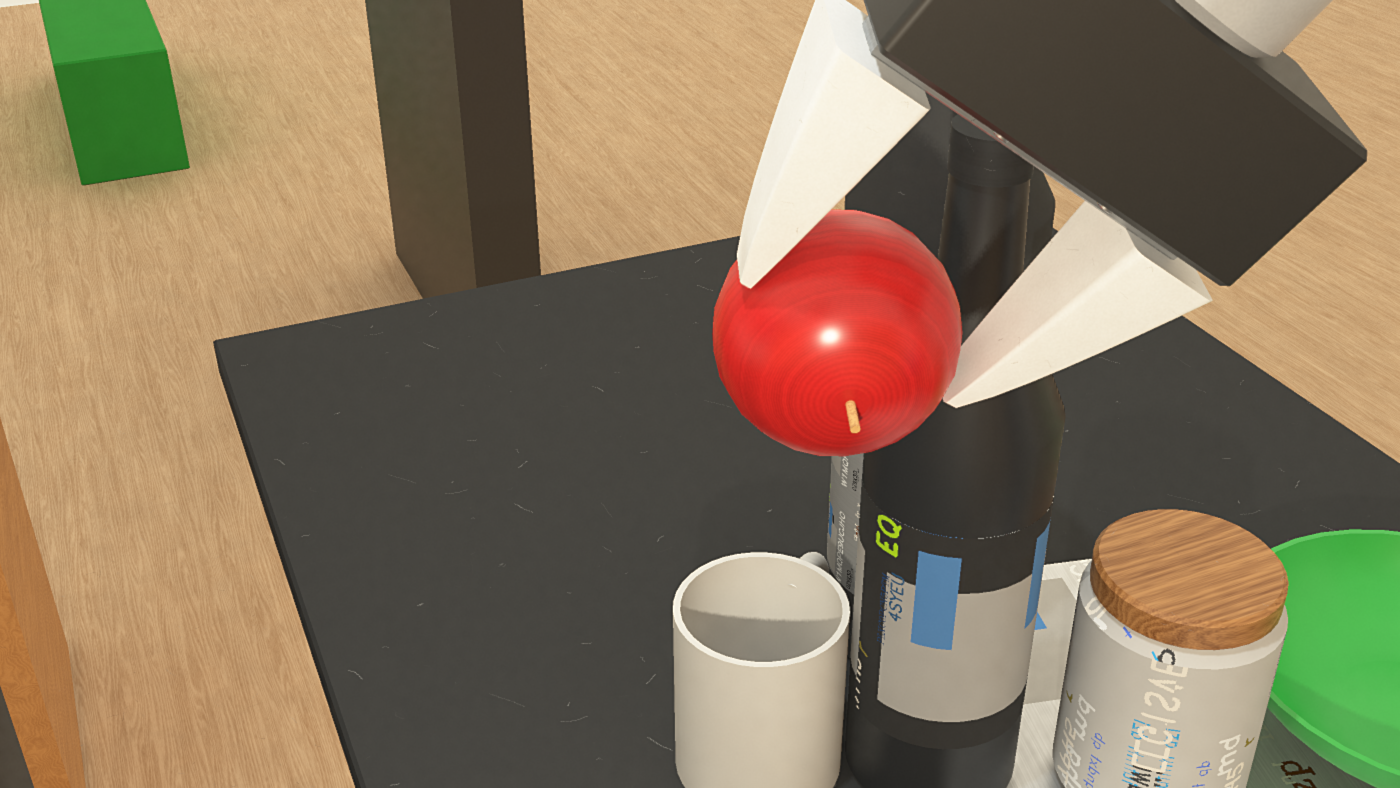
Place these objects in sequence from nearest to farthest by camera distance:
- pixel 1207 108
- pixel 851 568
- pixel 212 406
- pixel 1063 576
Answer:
1. pixel 1207 108
2. pixel 851 568
3. pixel 1063 576
4. pixel 212 406

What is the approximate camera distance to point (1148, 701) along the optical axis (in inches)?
23.62

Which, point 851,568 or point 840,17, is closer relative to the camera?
point 840,17

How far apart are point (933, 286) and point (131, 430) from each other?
232.9 centimetres

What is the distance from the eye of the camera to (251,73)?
154.73 inches

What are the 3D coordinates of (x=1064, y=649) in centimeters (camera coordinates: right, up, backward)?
(17.9, -12.5, -74.2)

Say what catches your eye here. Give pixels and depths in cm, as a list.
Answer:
- jar [1170,655]: 58.8 cm
- bottle [956,529]: 57.1 cm

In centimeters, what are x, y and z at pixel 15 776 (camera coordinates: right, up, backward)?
(-47.7, -26.7, -105.4)

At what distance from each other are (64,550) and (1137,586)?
197.1cm

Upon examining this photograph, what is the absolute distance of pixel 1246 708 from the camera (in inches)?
23.72

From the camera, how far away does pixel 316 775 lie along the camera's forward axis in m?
1.840

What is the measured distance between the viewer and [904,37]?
327 mm

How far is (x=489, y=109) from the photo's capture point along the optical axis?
2284 mm

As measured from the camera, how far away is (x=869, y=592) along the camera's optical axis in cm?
61.4

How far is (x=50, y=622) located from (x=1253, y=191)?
1.803 metres

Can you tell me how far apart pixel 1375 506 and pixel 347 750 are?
1.867 ft

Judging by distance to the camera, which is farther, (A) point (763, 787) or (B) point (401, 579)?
(B) point (401, 579)

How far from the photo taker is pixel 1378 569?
0.751 meters
